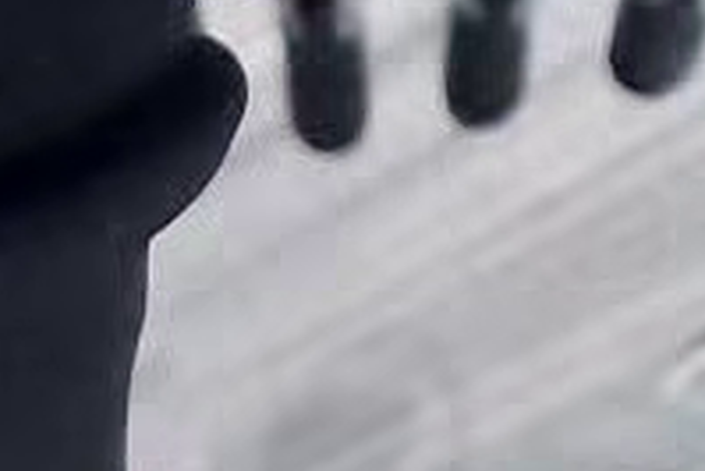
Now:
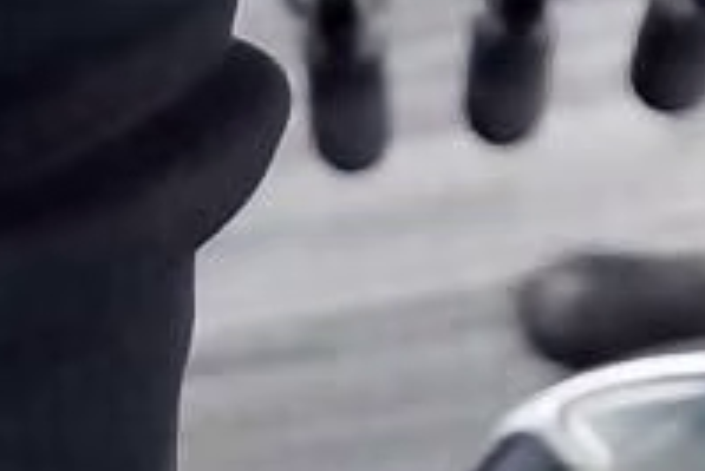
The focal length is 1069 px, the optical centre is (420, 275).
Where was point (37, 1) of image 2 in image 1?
on the gripper
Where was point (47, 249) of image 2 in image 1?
on the gripper
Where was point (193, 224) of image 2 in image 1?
on the gripper
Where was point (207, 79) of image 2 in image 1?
on the gripper
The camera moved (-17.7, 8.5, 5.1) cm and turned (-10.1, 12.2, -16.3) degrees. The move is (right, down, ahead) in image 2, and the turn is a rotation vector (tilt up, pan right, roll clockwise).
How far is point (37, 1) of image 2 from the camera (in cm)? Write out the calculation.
Match in image 1: it moves with the camera, so can't triangulate
Depth by eye ≈ 5.1 cm
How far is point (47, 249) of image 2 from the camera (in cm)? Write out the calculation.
Match in image 1: it moves with the camera, so can't triangulate
Depth by eye ≈ 5.9 cm
